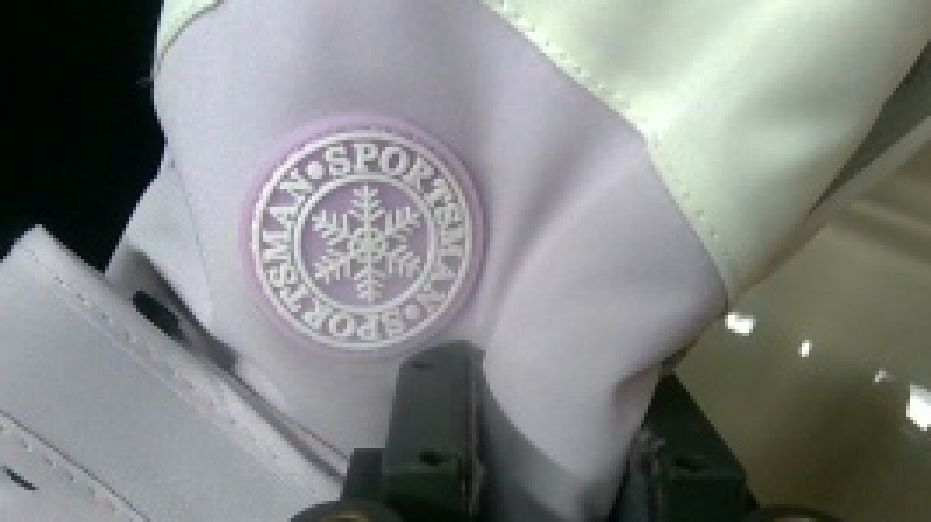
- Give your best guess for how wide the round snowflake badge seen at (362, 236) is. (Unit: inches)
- 1.1in.
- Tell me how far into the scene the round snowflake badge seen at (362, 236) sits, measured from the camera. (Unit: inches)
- 3.5in.
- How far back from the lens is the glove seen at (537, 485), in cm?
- 8.8cm.
